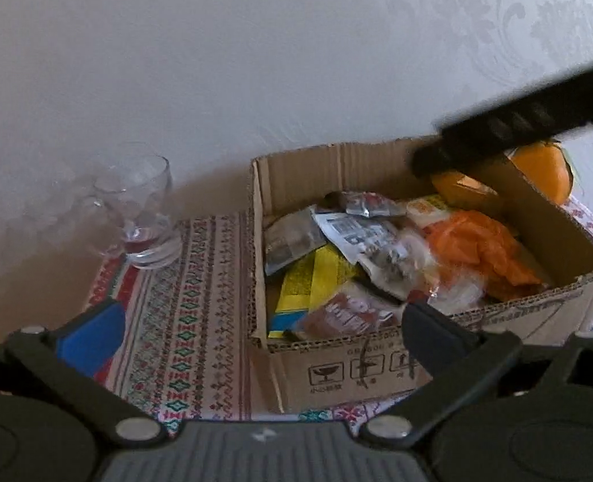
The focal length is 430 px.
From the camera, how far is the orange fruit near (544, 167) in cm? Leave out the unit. 40.1
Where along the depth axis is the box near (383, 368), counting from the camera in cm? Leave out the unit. 24.3
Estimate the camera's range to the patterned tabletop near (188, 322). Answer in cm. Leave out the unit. 34.7
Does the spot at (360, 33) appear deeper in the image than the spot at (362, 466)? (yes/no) Yes
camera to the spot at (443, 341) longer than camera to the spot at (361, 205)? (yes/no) No
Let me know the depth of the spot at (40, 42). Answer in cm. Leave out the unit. 35.2
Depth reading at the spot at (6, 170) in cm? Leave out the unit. 41.8
